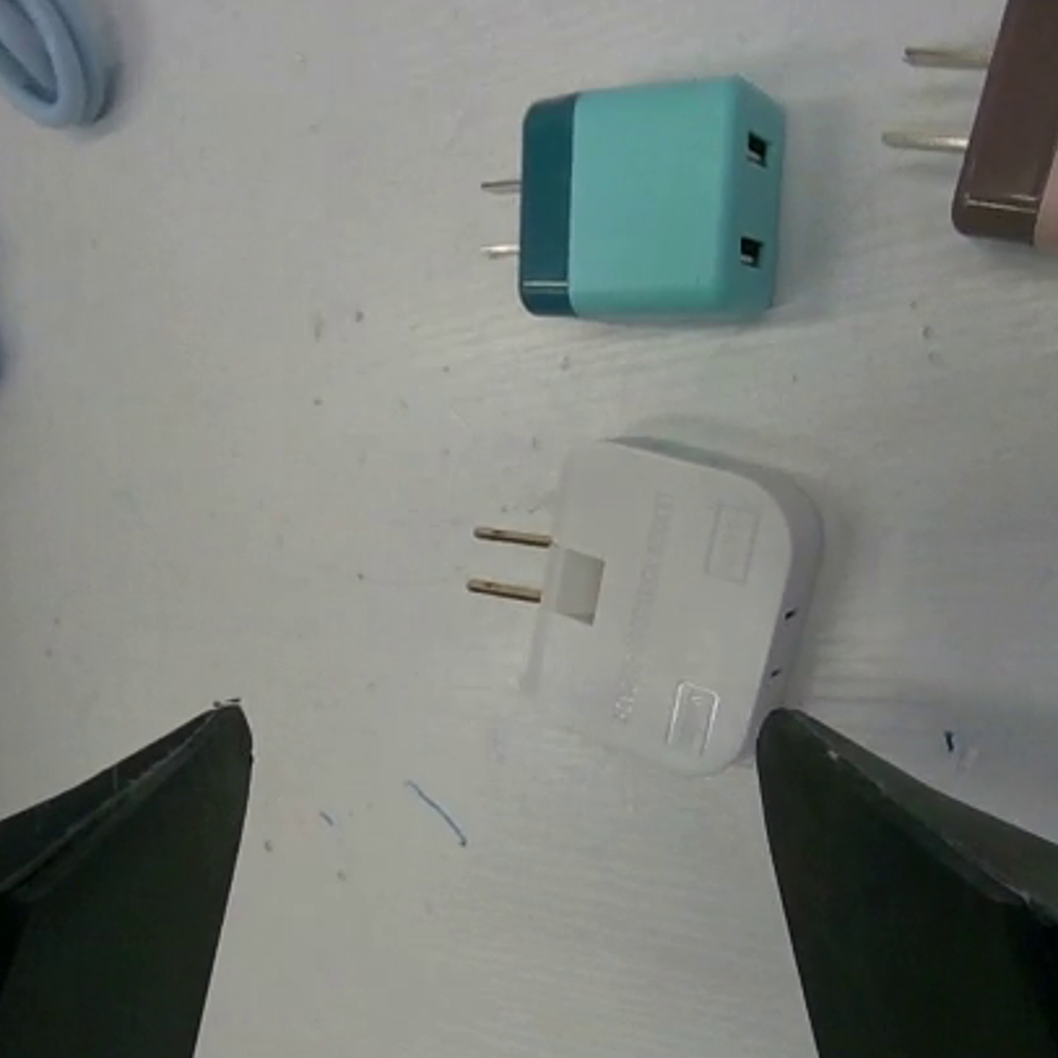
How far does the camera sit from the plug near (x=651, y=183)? 18.2 cm.
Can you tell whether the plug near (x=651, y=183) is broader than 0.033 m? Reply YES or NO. YES.
